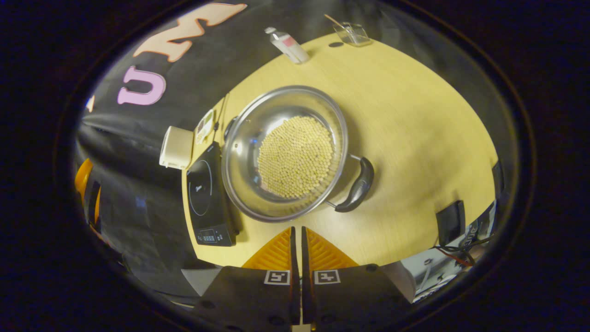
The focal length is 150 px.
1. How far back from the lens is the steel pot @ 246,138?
352 mm.
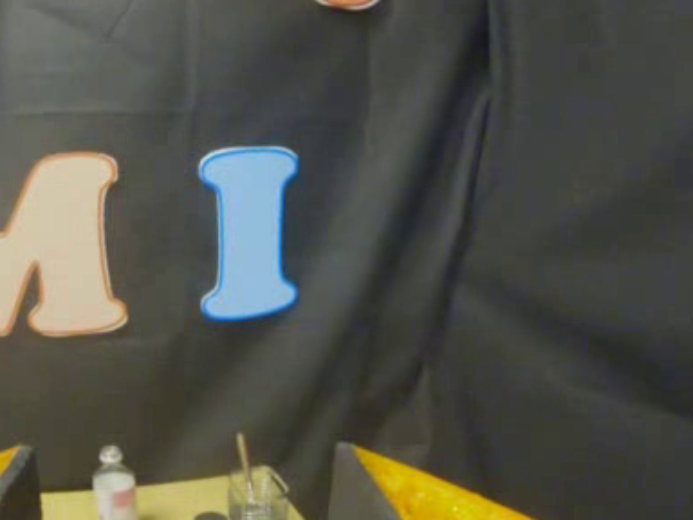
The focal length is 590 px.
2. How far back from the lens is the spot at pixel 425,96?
1068 mm.
